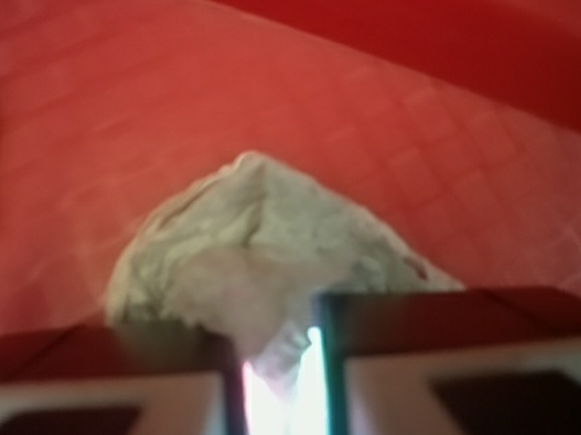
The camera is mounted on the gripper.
Using depth, how far is pixel (70, 39) from pixel (16, 273)? In centimeters, please.
Answer: Approximately 4.2 cm.
Checking: how far is pixel (70, 39) from my camera right now? In centimeters, please.
Answer: Approximately 7.5 cm.
Pixel (418, 86) is how far from the camera? In centimeters, please.
Answer: Approximately 8.2 cm.
depth from camera for pixel (59, 154)
In centimeters, please.
Answer: Approximately 7.3 cm.
In this picture, how far from the camera is pixel (276, 66)? In centimeters, please.
Answer: Approximately 7.9 cm.
depth from camera for pixel (485, 52)
In centimeters, please.
Answer: Approximately 7.6 cm.
